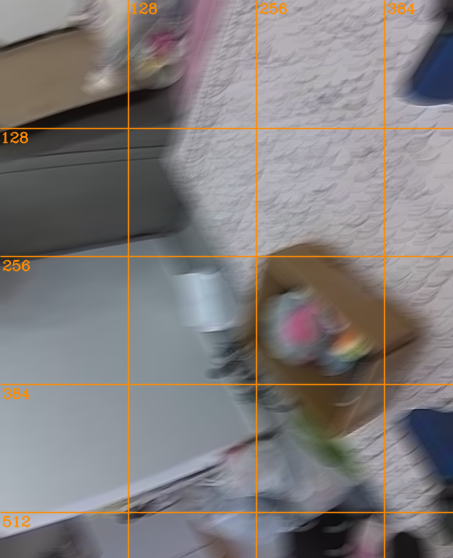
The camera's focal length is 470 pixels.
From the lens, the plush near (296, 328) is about 0.6 metres away.
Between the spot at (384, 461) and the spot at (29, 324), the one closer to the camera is the spot at (384, 461).
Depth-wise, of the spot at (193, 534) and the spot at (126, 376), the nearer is the spot at (126, 376).
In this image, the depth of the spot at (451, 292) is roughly 0.5 metres.
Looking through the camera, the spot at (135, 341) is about 1.7 metres away.
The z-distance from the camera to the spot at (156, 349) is 1.7 metres.
